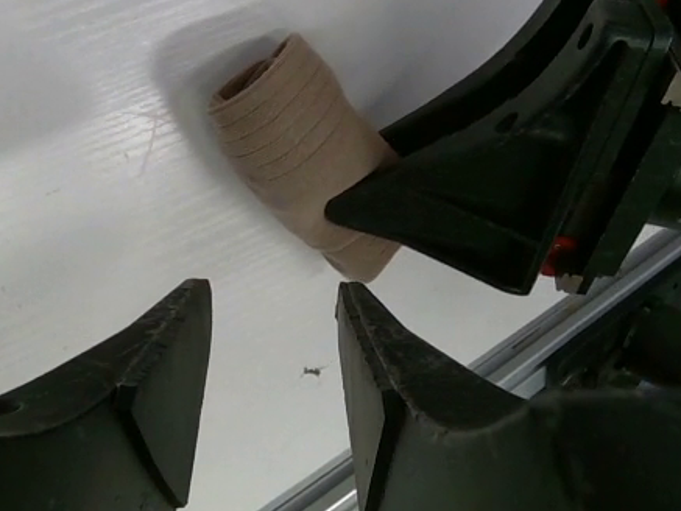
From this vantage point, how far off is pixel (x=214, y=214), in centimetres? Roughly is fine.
Looks like 24 centimetres.
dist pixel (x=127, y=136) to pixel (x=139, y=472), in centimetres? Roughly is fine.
~15 centimetres
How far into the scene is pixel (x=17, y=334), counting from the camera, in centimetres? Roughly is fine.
Around 21 centimetres.
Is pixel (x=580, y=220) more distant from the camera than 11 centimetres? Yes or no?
yes
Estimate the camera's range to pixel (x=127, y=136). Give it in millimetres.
Somewhere near 207 millimetres.
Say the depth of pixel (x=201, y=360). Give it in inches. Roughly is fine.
Somewhere near 5 inches.
